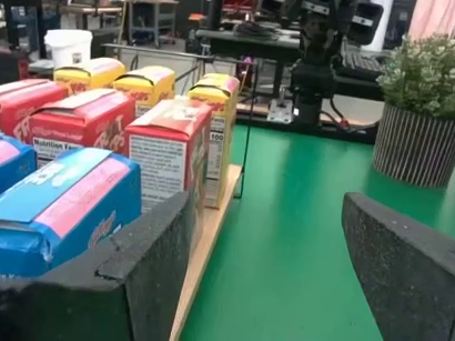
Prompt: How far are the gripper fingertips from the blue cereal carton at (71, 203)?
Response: around 74 mm

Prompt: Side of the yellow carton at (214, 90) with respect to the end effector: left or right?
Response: left

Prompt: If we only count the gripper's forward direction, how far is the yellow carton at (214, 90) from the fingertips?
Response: around 230 mm

